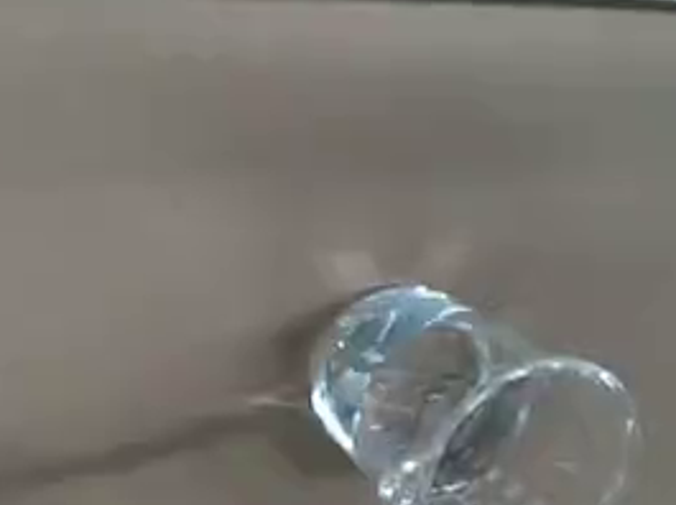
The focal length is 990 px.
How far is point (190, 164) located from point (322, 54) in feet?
0.14

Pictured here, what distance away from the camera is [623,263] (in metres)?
0.30

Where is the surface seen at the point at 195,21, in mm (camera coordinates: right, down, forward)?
(-34, -54, 236)

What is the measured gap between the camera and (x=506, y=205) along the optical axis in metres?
0.28

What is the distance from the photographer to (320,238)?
0.862 feet

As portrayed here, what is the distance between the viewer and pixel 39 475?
0.25 m

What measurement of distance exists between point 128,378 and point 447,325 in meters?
0.09

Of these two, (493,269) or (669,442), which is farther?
(669,442)

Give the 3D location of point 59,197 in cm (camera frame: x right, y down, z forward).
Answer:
(-6.5, -1.3, 23.4)

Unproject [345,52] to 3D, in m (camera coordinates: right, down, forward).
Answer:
(0.002, -0.051, 0.253)

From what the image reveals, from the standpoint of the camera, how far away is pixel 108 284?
24.4 centimetres

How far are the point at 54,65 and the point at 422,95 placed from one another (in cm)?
9.4

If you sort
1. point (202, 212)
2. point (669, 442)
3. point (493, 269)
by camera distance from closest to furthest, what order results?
point (202, 212)
point (493, 269)
point (669, 442)

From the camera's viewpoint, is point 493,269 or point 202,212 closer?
point 202,212

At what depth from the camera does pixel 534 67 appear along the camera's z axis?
0.905ft

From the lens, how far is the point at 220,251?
0.829ft

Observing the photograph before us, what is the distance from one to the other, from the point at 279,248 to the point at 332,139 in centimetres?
3.2

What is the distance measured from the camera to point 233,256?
0.25 metres

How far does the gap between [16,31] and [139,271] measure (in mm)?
63

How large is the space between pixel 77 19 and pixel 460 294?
12.8 centimetres

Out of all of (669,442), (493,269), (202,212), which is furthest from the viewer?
(669,442)

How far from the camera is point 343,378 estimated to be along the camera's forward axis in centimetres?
26.3
